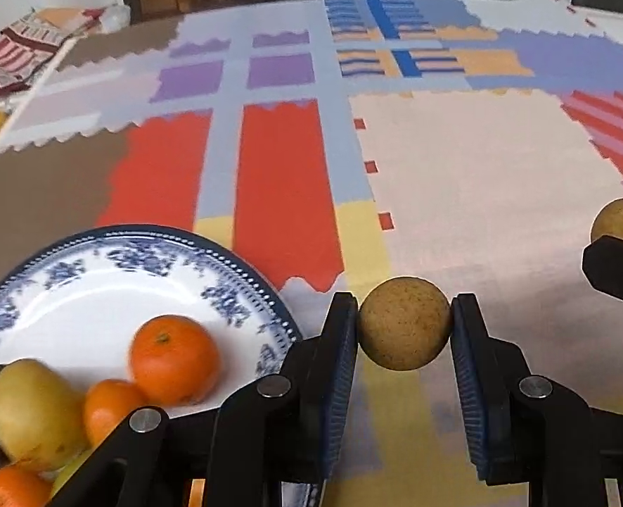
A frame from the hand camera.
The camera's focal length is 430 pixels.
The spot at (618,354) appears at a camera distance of 178 mm.
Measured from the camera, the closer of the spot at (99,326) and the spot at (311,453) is the spot at (311,453).
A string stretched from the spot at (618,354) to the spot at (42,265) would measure 325 mm.
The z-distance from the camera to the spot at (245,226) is 254 mm.
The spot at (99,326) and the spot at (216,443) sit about 170 mm from each other.
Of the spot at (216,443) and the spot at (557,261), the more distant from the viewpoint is the spot at (557,261).
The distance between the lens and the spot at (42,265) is 226 mm.
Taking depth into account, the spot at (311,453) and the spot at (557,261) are 203 mm apart.
